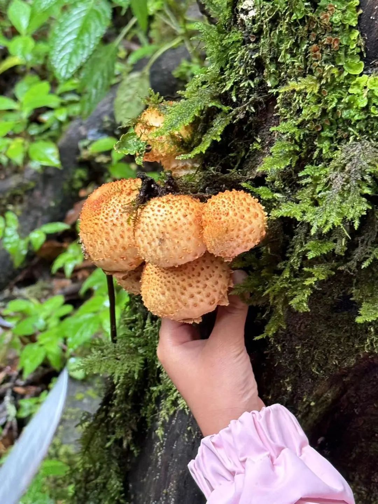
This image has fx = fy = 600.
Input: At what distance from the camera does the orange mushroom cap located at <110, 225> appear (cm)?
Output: The range from the camera to the orange mushroom cap located at <110, 225> is 43 cm.
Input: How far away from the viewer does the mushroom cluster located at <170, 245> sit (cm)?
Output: Measured from the camera, the mushroom cluster located at <170, 245> is 40 cm away.
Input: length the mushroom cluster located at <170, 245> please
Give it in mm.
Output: The true length of the mushroom cluster located at <170, 245>, not its pixel size, is 123 mm.
